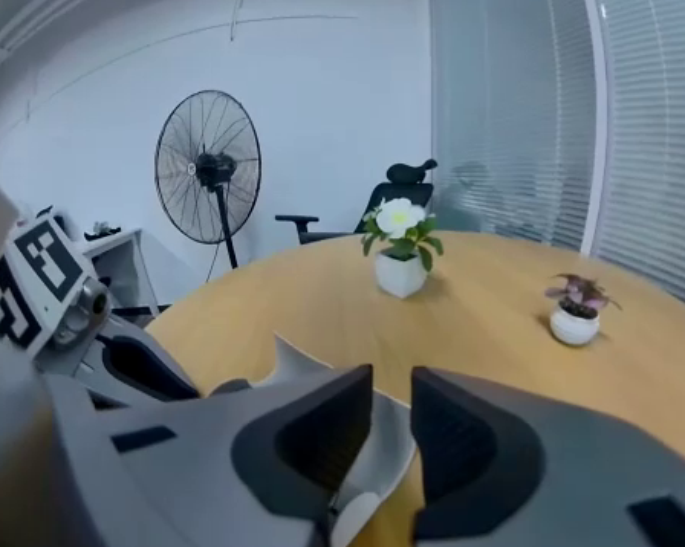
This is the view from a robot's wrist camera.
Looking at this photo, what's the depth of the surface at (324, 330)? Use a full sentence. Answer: The surface at (324, 330) lies at roughly 30.5 cm from the camera.
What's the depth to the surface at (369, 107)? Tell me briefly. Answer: The scene depth at the surface at (369, 107) is 130.7 cm.
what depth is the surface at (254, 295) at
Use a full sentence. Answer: The z-distance from the camera to the surface at (254, 295) is 42.0 cm.
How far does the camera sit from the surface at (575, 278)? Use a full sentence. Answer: Relative to the camera, the surface at (575, 278) sits at a depth of 18.2 cm.
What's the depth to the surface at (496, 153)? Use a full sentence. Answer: From the viewpoint of this photo, the surface at (496, 153) is 74.7 cm away.
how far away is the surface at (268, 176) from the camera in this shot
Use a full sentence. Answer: The distance between the lens and the surface at (268, 176) is 151.2 cm.
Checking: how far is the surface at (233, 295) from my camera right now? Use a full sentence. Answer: Relative to the camera, the surface at (233, 295) sits at a depth of 42.7 cm.
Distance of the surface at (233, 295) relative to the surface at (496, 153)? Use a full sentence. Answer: The surface at (496, 153) and the surface at (233, 295) are 105.3 cm apart.
